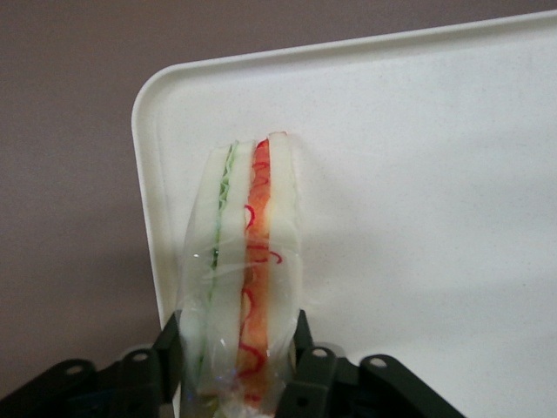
What's the camera's distance to the sandwich seen at (247, 271)? [centimetres]
Answer: 14cm
What's the camera's distance to the spot at pixel (36, 47)? [centimetres]
Answer: 21cm
What's the camera's distance to the spot at pixel (294, 73)? [centimetres]
Answer: 20cm
What's the camera's distance to the spot at pixel (55, 266)? [centimetres]
Answer: 23cm
